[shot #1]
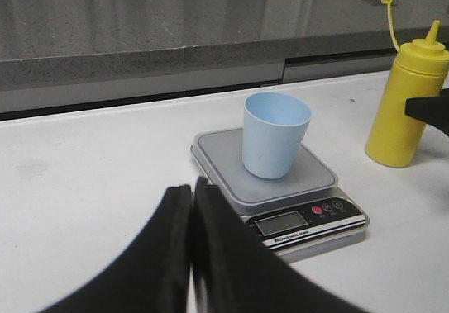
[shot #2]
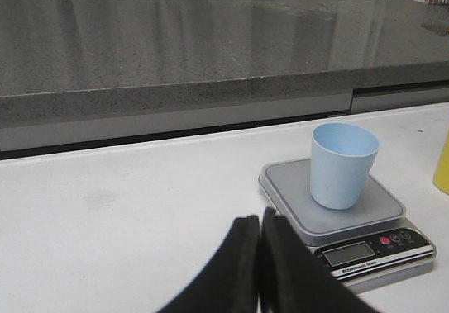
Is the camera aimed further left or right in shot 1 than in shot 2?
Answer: right
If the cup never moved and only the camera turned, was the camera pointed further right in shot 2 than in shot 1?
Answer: no
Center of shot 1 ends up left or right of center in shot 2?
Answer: right
